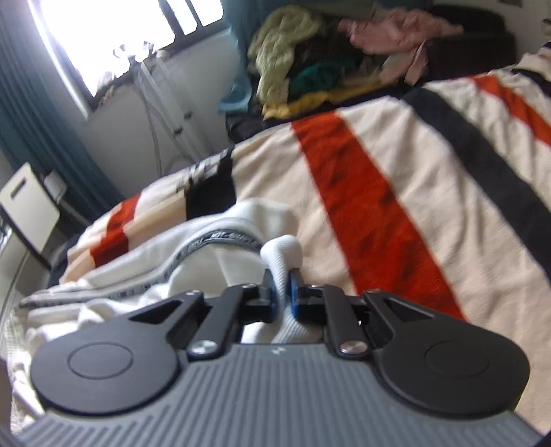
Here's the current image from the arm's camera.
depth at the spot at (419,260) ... 233 millimeters
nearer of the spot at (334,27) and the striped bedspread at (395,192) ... the striped bedspread at (395,192)
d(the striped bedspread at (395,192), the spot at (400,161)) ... 59 millimeters
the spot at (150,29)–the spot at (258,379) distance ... 1870 millimeters
